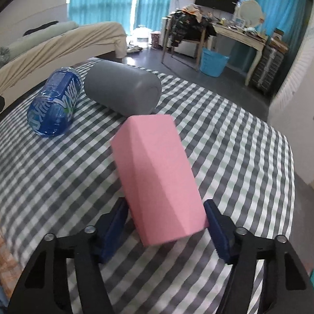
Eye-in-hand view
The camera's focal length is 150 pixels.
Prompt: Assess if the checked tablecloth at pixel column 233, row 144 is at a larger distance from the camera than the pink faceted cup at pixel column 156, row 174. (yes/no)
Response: yes

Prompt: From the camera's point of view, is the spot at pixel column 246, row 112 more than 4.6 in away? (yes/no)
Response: yes

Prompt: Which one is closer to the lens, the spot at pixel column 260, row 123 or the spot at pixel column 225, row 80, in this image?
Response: The nearer one is the spot at pixel column 260, row 123.

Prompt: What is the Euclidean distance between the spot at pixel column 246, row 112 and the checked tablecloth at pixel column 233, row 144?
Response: It comes to 4.1 in.

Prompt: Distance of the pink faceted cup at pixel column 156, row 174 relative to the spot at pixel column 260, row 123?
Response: 9.8 in

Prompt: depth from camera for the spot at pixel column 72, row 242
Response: Approximately 2.5 in.

